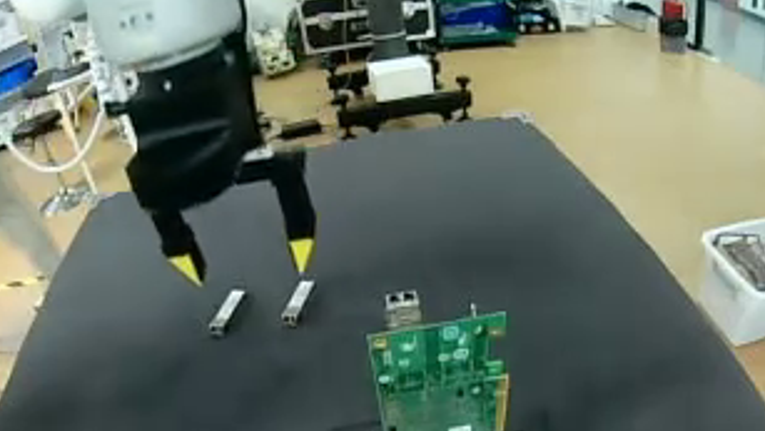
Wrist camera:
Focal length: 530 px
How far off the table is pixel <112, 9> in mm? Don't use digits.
Two hundred ninety-six millimetres.

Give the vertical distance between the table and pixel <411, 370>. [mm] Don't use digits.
One hundred twenty-one millimetres.

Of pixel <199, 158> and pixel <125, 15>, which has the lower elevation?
Pixel <199, 158>.

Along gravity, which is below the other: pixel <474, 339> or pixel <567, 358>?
Pixel <567, 358>.

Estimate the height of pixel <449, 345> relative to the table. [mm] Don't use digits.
One hundred thirty-three millimetres.

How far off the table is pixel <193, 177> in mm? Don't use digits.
One hundred eighty-four millimetres.

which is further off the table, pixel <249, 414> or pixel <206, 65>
Pixel <206, 65>.

